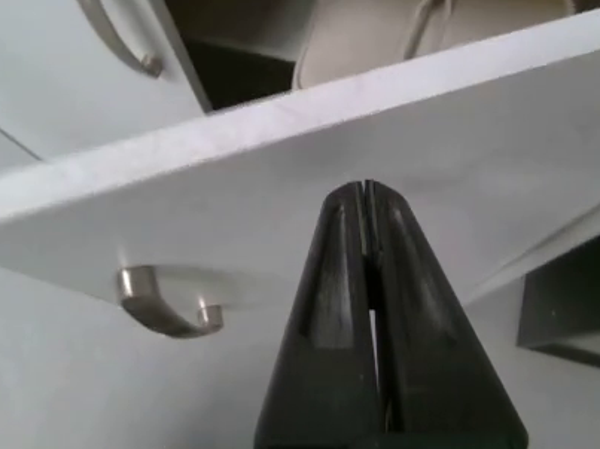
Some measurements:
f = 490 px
Please verify whether the lens is less than 200 centimetres from point [566, 356]. Answer in JSON. Answer: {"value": true}
Please verify whether the lens is less than 40 centimetres from point [551, 278]. Answer in JSON. Answer: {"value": false}
Please verify whether the lens is less than 46 centimetres from point [527, 298]. Answer in JSON. Answer: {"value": false}
Please verify whether the lens is less than 120 centimetres from point [563, 274]. Answer in JSON. Answer: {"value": true}
Please verify whether the lens is less than 140 centimetres from point [569, 304]. Answer in JSON. Answer: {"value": true}
Please verify whether the lens is less than 70 centimetres from point [518, 336]. Answer in JSON. Answer: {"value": false}
So how far away from us is point [231, 351] in this picture (cm)? Answer in JSON. Answer: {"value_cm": 87.6}
Point [518, 336] is how far from point [566, 356] (cm)? Answer in JSON. Answer: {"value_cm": 9.3}
